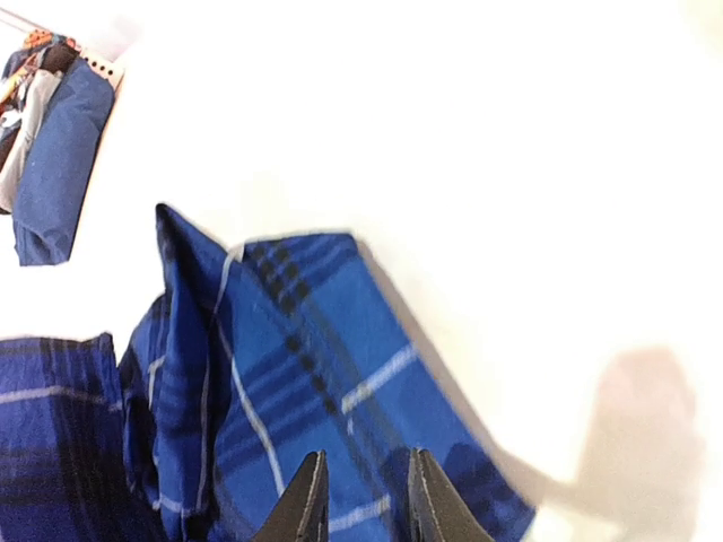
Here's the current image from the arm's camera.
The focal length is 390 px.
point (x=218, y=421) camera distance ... 0.17 m.
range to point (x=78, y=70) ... 0.39 m.
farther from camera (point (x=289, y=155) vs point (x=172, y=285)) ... Point (x=289, y=155).
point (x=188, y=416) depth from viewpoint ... 0.16 m.
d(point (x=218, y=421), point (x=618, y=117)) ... 0.22 m.
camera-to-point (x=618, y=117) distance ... 0.12 m.
